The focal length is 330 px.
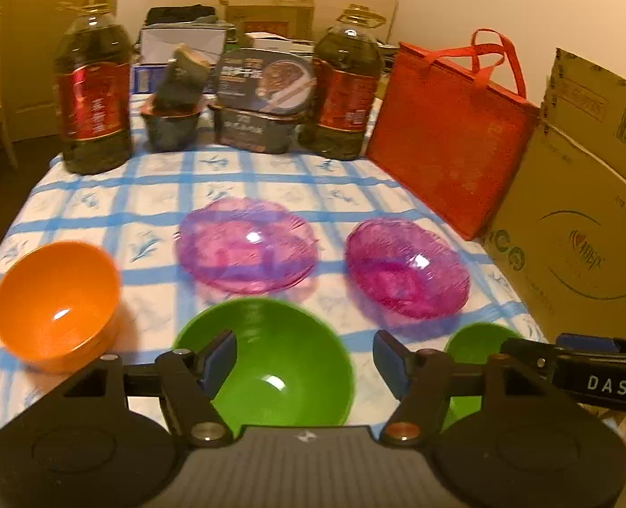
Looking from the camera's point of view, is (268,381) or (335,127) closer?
(268,381)

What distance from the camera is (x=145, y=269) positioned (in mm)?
380

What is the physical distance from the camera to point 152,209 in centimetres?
46.5

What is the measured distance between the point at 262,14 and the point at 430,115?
45.76 inches

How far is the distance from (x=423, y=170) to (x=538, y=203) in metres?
0.248

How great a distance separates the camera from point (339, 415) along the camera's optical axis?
0.767 feet

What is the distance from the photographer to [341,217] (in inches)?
21.41

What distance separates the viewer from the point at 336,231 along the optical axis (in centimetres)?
51.6

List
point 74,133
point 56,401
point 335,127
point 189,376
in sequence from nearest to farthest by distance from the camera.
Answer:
point 56,401, point 189,376, point 74,133, point 335,127

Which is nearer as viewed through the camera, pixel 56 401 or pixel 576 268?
pixel 56 401

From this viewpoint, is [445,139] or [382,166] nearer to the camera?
[445,139]

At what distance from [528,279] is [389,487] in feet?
1.808

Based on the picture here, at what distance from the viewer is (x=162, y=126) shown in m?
0.561

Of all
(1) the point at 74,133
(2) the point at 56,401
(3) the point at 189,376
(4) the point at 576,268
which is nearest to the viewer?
(2) the point at 56,401

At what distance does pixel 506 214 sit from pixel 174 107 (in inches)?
25.25

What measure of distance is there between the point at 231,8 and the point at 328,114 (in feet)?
3.467

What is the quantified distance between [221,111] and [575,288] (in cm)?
70.3

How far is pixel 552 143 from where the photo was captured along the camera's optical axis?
0.397 meters

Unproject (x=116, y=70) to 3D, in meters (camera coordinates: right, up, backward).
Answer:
(-0.333, 0.315, -0.430)

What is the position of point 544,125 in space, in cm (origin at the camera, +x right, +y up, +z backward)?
(37.2, 20.5, -40.7)

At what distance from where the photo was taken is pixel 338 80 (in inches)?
23.68

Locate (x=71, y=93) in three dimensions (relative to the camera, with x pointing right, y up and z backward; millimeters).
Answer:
(-412, 277, -407)

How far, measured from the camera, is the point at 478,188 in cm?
53.0
